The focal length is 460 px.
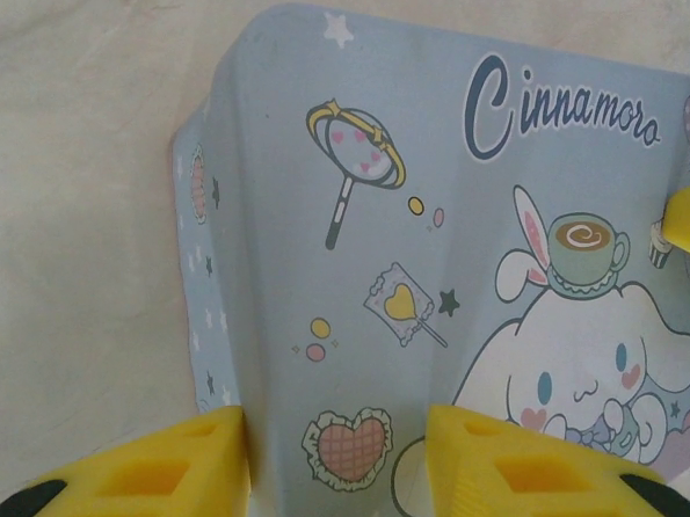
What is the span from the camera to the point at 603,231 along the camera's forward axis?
0.409ft

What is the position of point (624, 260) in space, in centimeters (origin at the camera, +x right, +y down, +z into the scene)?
(8.0, 0.0, 13.0)

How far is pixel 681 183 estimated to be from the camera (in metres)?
0.143

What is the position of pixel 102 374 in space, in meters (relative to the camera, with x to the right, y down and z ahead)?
(-0.069, 0.033, 0.127)

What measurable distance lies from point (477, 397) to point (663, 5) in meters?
0.319

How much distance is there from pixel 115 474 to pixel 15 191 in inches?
3.44

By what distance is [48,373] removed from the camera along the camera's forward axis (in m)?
0.120

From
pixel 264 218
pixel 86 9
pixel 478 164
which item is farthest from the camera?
pixel 86 9

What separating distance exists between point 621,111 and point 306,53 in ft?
0.311

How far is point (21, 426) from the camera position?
11.7 centimetres

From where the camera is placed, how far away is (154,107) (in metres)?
0.133

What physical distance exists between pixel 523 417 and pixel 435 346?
3.6 cm

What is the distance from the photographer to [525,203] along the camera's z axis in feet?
0.357

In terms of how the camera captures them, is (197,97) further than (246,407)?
Yes

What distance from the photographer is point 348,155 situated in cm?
8.3

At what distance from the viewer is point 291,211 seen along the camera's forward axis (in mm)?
79

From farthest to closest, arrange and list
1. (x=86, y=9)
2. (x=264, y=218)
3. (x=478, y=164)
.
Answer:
(x=86, y=9), (x=478, y=164), (x=264, y=218)

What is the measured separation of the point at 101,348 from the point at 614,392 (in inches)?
5.73

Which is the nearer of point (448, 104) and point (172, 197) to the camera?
point (448, 104)

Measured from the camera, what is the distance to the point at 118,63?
128mm

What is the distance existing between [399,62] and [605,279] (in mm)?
85

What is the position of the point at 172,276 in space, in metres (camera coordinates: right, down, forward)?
(-0.052, 0.005, 0.136)

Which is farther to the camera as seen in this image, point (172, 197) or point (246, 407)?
point (172, 197)
